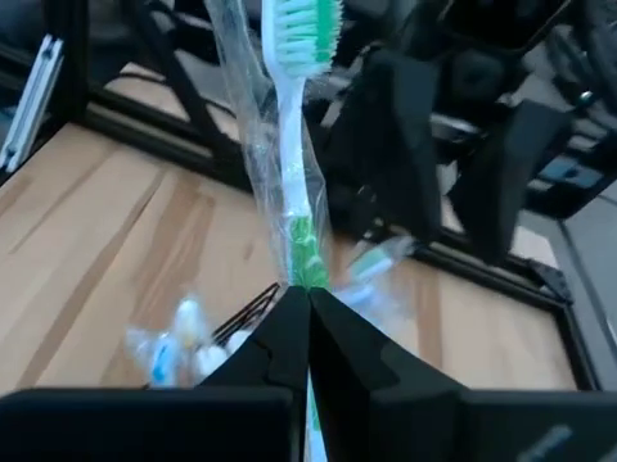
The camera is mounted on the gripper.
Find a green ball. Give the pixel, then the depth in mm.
I can't tell, because I don't see any green ball.
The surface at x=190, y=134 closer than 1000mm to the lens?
Yep.
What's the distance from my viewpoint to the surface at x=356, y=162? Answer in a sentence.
The range from the camera to the surface at x=356, y=162 is 202mm.
